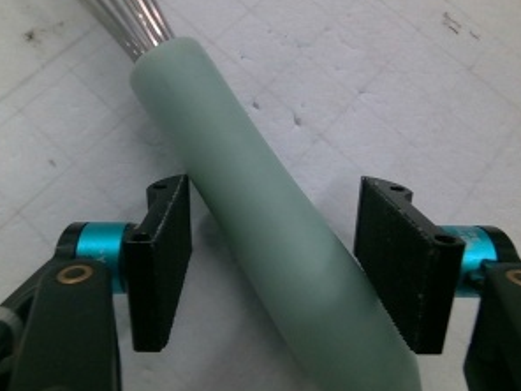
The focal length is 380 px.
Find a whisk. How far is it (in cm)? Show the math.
Position in the image: (310, 284)
Endpoints: (208, 207), (278, 163)
Apparent size = √((278 - 208)² + (207 - 163)²) = 83 px
True size ≈ 1.8 cm
Distance from the camera = focal length × true size / apparent size = 380 × 1.8 / 83 = 8.2 cm
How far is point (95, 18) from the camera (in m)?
0.12
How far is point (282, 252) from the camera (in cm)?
7.8
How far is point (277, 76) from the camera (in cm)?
12.6
